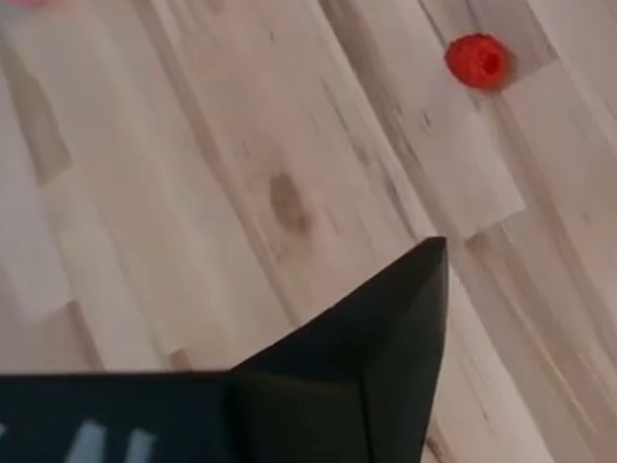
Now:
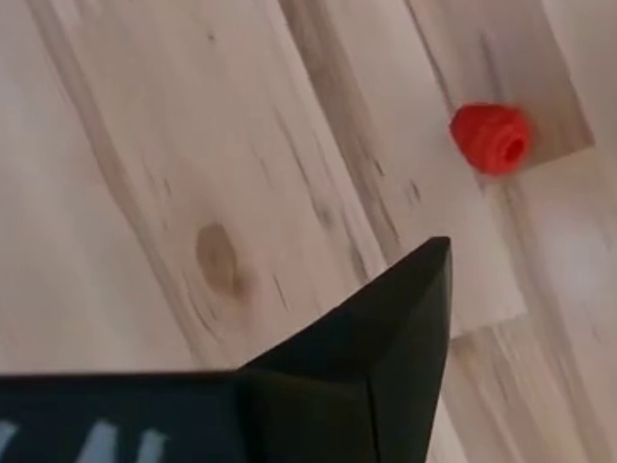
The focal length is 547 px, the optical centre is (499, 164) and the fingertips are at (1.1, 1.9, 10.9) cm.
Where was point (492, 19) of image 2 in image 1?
out of view
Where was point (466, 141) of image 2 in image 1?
[458, 67]
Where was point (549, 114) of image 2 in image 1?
[520, 40]
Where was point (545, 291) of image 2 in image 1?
[539, 186]
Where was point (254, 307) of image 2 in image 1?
[314, 239]
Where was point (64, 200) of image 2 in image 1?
[175, 176]
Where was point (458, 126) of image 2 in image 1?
[451, 58]
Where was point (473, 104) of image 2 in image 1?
[460, 38]
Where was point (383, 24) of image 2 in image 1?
out of view
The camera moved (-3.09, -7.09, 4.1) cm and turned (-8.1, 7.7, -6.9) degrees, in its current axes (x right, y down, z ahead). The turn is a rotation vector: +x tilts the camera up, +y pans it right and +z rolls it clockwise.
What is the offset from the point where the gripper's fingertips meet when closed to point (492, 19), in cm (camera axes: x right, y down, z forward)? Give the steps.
Same point in image 1: out of view, so can't triangulate
Depth by eye ≈ 18.7 cm
Right of the camera = (x − centre x) × depth / focal length = (492 − 499) × 18.7 / 547 = -0.2 cm
Down from the camera = (y − centre y) × depth / focal length = (19 − 164) × 18.7 / 547 = -5.0 cm
Offset = (right, down, depth) − fingertips = (-0.2, -5.0, 18.7) − (1.1, 1.9, 10.9) = (-1.3, -6.9, 7.8) cm
Between the fingers? no
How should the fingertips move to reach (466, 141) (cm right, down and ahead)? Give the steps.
Same point in image 1: (458, 67)
Lens distortion: small
With the camera's turn undone = (458, 67) rotated by (8.1, -7.7, 6.9) degrees = (398, -27)
Shift in y = -27 − 141 = -168 px
Pixels from centre = -27 − 164 = -191 px
Depth = (focal length × move down − pixels from centre × move ahead) / shift = (547 × (-7.09) − (-191) × 4.1) / (-168) = (-3878.23 − (-783.1)) / (-168) = -3095.13 / (-168) = 18.4 cm
Right of the camera = (x − centre x) × depth / focal length = (466 − 499) × 18.4 / 547 = -1.1 cm
Down from the camera = (y − centre y) × depth / focal length = (141 − 164) × 18.4 / 547 = -0.8 cm
Offset = (right, down, depth) − fingertips = (-1.1, -0.8, 18.4) − (1.1, 1.9, 10.9) = (-2.2, -2.7, 7.5) cm
Between the fingers? no
